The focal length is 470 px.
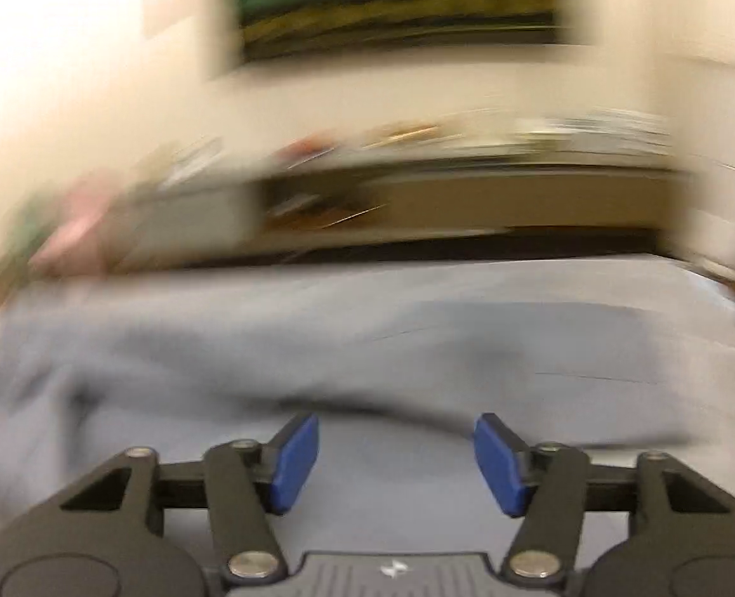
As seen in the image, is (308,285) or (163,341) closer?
(163,341)

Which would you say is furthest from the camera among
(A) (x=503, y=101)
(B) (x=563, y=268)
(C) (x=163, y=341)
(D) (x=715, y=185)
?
(A) (x=503, y=101)

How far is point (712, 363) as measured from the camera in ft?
1.191

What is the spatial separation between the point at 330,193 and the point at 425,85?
2.009 feet

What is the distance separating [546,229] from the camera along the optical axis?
170.3 cm

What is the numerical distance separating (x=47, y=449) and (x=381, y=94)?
1859mm

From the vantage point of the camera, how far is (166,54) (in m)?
1.866

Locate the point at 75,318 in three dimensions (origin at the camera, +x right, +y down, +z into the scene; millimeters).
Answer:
(-444, 26, 613)

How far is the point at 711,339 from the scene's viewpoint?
38.7 cm

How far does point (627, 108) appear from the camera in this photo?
1739mm

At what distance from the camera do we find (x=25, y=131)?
6.838 ft

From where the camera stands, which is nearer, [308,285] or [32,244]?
[308,285]

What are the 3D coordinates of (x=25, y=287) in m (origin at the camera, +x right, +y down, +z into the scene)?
(-2.016, -0.079, 2.226)

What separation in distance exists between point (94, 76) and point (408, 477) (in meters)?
2.531

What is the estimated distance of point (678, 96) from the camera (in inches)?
59.70

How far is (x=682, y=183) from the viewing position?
1.472 m

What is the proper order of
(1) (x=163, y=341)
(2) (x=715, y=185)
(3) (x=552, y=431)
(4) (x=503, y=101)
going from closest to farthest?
(3) (x=552, y=431) < (1) (x=163, y=341) < (2) (x=715, y=185) < (4) (x=503, y=101)

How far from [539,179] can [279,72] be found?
1.189 metres

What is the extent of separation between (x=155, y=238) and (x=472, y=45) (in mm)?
1579

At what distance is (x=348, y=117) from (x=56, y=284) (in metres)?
1.817

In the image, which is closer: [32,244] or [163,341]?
[163,341]

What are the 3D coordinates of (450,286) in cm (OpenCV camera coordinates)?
(9.9, -1.5, 56.0)

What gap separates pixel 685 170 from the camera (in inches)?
57.90
